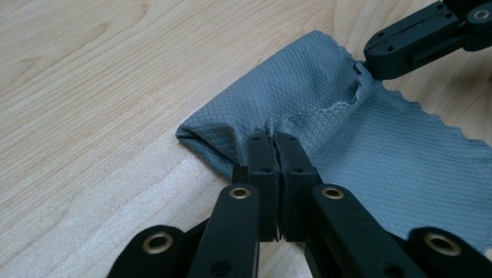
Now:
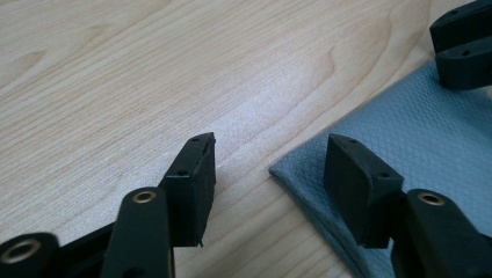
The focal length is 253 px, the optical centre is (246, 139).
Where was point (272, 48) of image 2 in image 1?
[206, 65]
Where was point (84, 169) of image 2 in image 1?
[29, 200]
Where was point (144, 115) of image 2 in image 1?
[90, 139]
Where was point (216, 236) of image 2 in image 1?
hidden
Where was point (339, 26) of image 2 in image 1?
[262, 41]
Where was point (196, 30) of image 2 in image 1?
[133, 55]
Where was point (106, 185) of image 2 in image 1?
[56, 212]
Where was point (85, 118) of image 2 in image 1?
[25, 150]
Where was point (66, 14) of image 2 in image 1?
out of view
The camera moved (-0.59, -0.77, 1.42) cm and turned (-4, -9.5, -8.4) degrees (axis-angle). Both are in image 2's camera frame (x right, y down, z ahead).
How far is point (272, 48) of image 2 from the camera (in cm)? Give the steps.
Same point in image 1: (206, 65)
Lens distortion: small
Without the rotation = (206, 65) rotated by (4, 9.5, 8.4) degrees = (260, 44)
Shift in x = 260 - 272 = -12 px
Pixels from centre = 260 - 246 = 14 px
Depth = (focal length * move right - pixels from centre * move ahead) / shift = (253 * (-0.59) - 14 * 1.42) / (-12) = (-149.27 - 19.88) / (-12) = -169.15 / (-12) = 14.1 cm
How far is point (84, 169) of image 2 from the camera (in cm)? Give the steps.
Same point in image 1: (29, 200)
Lens distortion: small
Without the rotation = (29, 200) rotated by (4, 9.5, 8.4) degrees = (90, 150)
Shift in y = 150 - 169 = -19 px
Pixels from centre = 150 - 139 = 11 px
Depth = (focal length * move down - pixels from centre * move ahead) / shift = (253 * (-0.77) - 11 * 1.42) / (-19) = (-194.81 - 15.62) / (-19) = -210.43 / (-19) = 11.1 cm
